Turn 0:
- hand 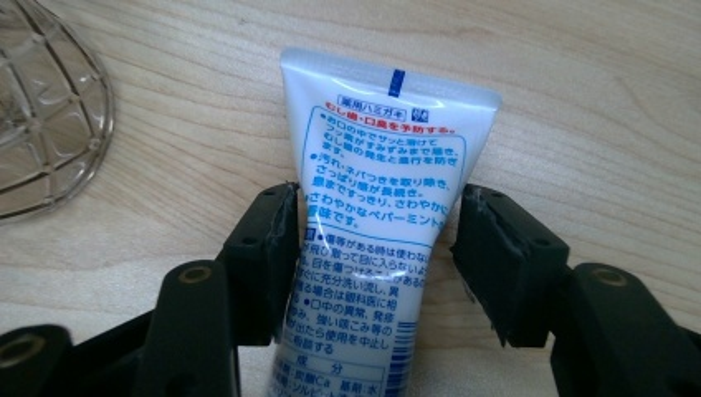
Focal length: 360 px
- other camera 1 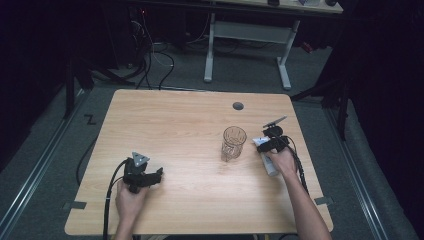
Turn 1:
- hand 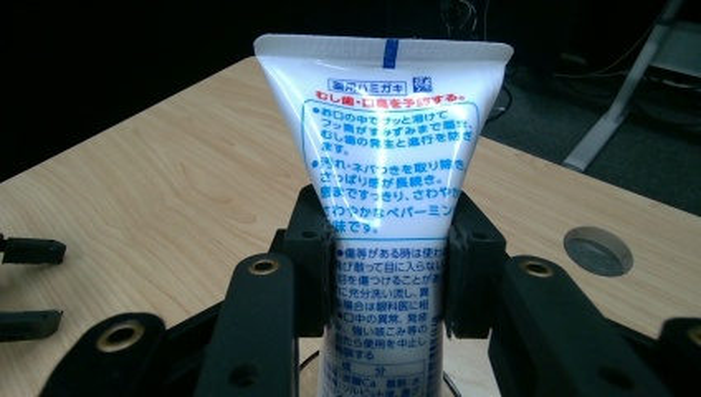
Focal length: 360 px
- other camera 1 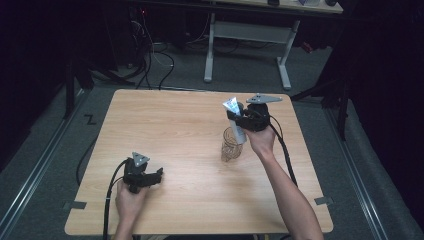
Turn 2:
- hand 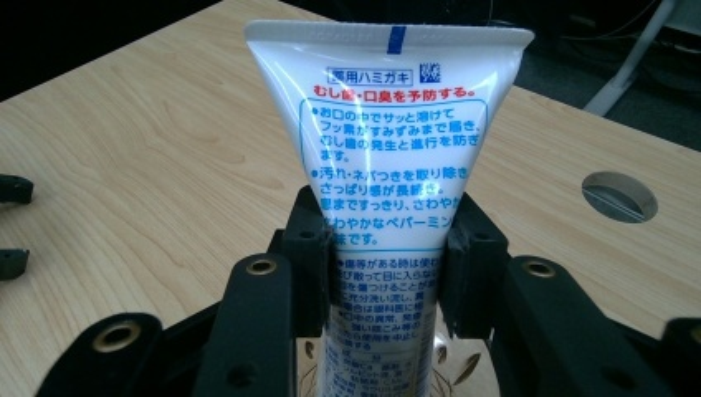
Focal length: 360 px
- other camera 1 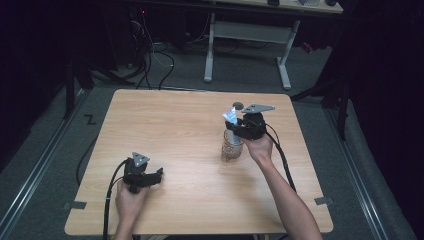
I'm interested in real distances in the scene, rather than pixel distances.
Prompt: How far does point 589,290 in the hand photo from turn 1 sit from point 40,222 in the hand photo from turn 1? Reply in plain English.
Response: It comes to 51 centimetres.

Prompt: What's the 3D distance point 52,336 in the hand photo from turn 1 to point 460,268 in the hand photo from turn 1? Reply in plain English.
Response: Roughly 34 centimetres in a straight line.

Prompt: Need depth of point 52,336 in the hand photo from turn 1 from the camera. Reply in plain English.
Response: Point 52,336 in the hand photo from turn 1 sits about 28 centimetres away.

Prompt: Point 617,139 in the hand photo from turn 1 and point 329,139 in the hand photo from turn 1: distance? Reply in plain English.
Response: My estimate is 163 centimetres.

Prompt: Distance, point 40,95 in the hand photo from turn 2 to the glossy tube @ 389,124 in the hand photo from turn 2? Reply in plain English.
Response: Estimated: 49 centimetres.

